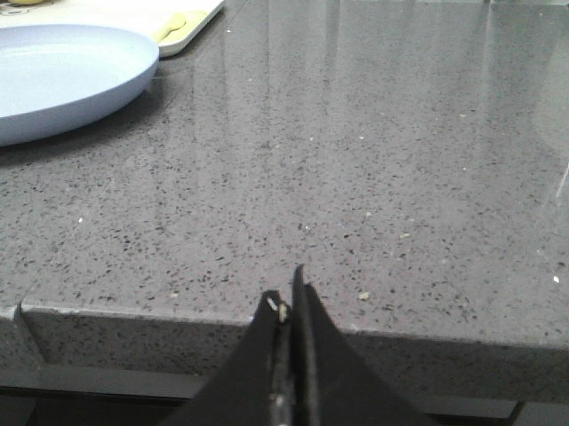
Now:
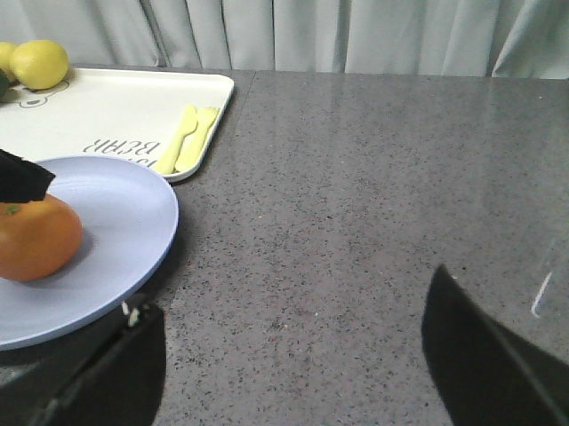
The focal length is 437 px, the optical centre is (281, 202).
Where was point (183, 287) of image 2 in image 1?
[163, 122]
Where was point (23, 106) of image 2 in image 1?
[4, 14]
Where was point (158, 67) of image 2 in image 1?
out of view
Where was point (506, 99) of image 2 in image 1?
[506, 15]
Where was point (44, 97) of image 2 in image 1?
[27, 9]
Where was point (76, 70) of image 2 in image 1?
out of view
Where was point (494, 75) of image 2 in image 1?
[493, 2]
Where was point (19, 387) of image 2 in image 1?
on the gripper
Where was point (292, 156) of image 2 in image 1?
[286, 45]
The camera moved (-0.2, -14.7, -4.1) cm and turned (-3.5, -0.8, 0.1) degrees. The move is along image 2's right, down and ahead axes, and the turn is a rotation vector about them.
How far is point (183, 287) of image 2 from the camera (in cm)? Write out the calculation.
Match in image 1: (163, 122)
Lens distortion: small
Without the rotation = (163, 122) rotated by (3.5, 0.8, -0.1) degrees = (168, 95)
Disparity in y = 95 - 287 = -192 px
Pixels from centre = 95 - 202 = -107 px
Depth = (focal length × move down - pixels from centre × move ahead) / disparity = (437 × (-14.7) - (-107) × (-4.1)) / (-192) = (-6423.9 - 438.7) / (-192) = -6862.6 / (-192) = 35.7 cm
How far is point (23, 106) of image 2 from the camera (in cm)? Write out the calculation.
Match in image 1: (4, 14)
Lens distortion: small
Without the rotation = (4, 14) rotated by (3.5, 0.8, -0.1) degrees = (4, -16)
Disparity in y = -16 - 106 = -122 px
Pixels from centre = -16 - 202 = -218 px
Depth = (focal length × move down - pixels from centre × move ahead) / disparity = (437 × (-14.7) - (-218) × (-4.1)) / (-122) = (-6423.9 - 893.8) / (-122) = -7317.7 / (-122) = 60.0 cm
